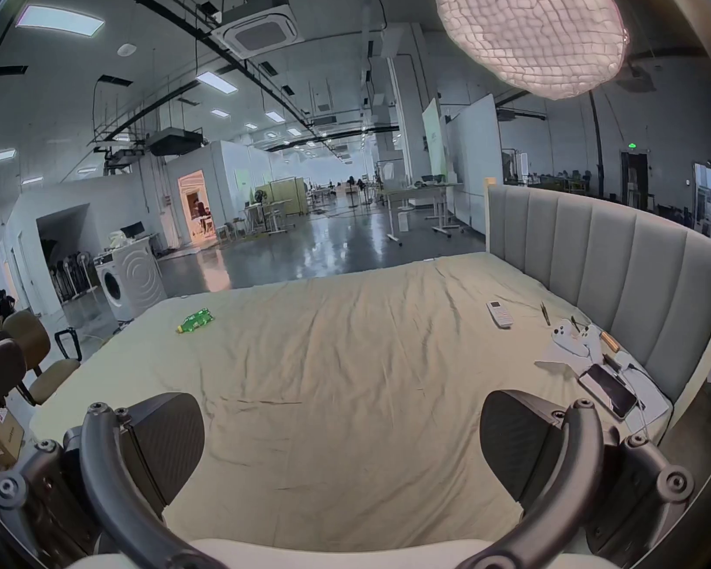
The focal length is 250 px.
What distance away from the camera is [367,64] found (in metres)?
5.139

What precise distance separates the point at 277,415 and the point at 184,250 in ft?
23.771

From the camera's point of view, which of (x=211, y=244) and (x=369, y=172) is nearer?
(x=211, y=244)

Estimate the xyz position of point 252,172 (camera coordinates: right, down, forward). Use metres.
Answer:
(-3.188, -3.493, 6.719)

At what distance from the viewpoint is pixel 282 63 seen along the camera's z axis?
4.937m

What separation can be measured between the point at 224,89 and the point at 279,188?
3.457 meters

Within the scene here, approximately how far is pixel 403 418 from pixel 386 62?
787.0 cm

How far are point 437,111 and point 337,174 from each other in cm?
444.3

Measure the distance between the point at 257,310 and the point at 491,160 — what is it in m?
2.916

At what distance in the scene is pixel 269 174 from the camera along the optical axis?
22.608 ft

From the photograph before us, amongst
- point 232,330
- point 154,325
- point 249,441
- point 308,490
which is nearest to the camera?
point 308,490

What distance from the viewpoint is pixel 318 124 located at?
672.0 cm

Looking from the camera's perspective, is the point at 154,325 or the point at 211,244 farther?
the point at 211,244

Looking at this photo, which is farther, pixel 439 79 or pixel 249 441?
pixel 439 79

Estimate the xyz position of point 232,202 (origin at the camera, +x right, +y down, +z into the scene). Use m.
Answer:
(-3.525, -2.338, 6.281)

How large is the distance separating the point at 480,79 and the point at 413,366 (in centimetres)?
916.3

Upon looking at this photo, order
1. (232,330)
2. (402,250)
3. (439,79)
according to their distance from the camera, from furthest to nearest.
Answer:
(439,79), (402,250), (232,330)

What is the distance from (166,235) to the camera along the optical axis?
235.48 inches

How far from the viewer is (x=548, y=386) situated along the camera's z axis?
1.352 ft

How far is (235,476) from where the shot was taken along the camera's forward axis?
13.10 inches

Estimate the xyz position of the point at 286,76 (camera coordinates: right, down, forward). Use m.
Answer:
(-2.070, -6.442, 5.675)

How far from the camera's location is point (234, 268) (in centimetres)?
359.7

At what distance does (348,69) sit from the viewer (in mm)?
5726
